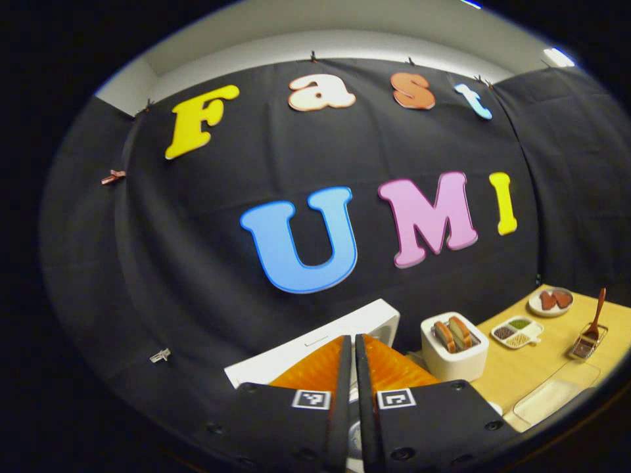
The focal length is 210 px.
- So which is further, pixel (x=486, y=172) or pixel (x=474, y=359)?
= pixel (x=486, y=172)
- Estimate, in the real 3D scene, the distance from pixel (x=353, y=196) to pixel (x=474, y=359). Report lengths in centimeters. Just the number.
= 58
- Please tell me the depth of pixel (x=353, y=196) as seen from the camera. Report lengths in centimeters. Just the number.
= 59
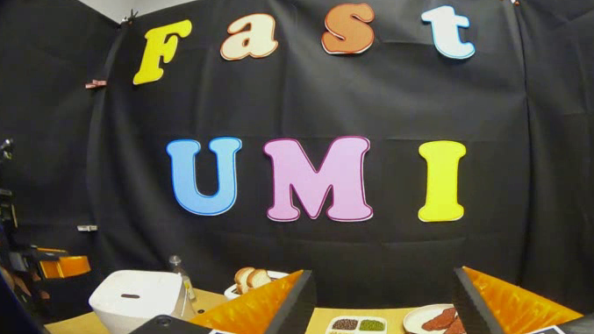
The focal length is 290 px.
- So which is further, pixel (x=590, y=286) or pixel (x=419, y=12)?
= pixel (x=419, y=12)
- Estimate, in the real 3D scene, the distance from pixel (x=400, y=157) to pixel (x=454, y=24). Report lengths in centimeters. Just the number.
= 64
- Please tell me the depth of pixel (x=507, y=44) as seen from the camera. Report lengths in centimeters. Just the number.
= 76
